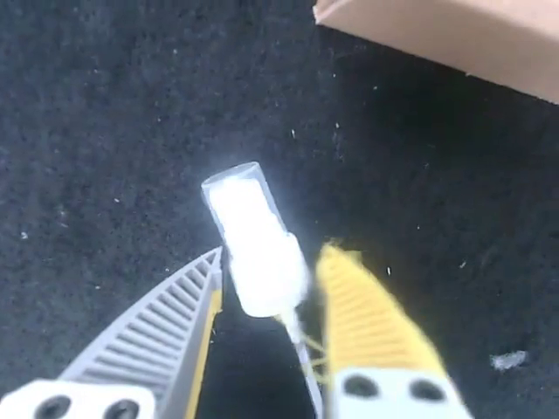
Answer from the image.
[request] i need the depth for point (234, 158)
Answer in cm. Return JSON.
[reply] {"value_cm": 12.3}
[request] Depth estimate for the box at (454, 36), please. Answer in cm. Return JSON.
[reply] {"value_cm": 8.9}
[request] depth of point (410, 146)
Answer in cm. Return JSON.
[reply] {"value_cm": 12.9}
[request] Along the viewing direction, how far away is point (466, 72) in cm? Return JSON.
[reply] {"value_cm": 12.2}
